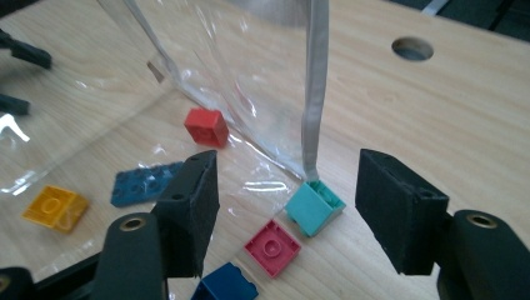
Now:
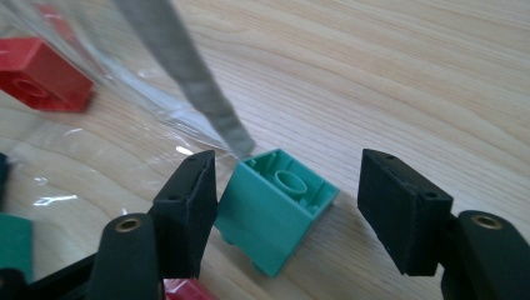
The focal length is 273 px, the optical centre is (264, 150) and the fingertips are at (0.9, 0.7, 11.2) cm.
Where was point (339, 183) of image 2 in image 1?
[349, 203]
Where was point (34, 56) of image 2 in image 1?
[217, 120]
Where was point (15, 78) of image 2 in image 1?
[200, 129]
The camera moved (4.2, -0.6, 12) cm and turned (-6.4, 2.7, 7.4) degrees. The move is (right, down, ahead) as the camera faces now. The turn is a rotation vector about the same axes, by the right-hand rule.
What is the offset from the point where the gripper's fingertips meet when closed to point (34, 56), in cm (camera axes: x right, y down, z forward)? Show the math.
In image 1: (217, 120)
Lens distortion: small
With the camera's turn undone = (217, 120) rotated by (6.4, -2.7, -7.4) degrees = (197, 96)
Shift in x = 197 - 34 = 163 px
Pixels from centre = 197 - 264 = -67 px
Depth = (focal length * move right - pixels from centre * move ahead) / shift = (273 * 4.2 - (-67) * 12) / 163 = (1146.6 - (-804)) / 163 = 1950.6 / 163 = 12.0 cm
Right of the camera = (x - centre x) * depth / focal length = (34 - 264) * 12.0 / 273 = -10.1 cm
Down from the camera = (y - centre y) * depth / focal length = (56 - 150) * 12.0 / 273 = -4.1 cm
From the fingertips = (right, down, depth) - fingertips = (-10.1, -4.1, 12.0) - (0.9, 0.7, 11.2) = (-11.0, -4.8, 0.8) cm
Between the fingers? no
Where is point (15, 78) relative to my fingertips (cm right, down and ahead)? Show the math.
In image 1: (200, 129)
Lens distortion: small
With the camera's turn undone = (200, 129) rotated by (6.4, -2.7, -7.4) degrees = (181, 107)
Shift in x = 181 - 15 = 166 px
Pixels from centre = 181 - 264 = -83 px
Depth = (focal length * move right - pixels from centre * move ahead) / shift = (273 * 4.2 - (-83) * 12) / 166 = (1146.6 - (-996)) / 166 = 2142.6 / 166 = 12.9 cm
Right of the camera ~ -11.9 cm
Down from the camera ~ -3.5 cm
From the fingertips = (right, down, depth) - fingertips = (-11.9, -3.5, 12.9) - (0.9, 0.7, 11.2) = (-12.8, -4.2, 1.7) cm
Between the fingers? no
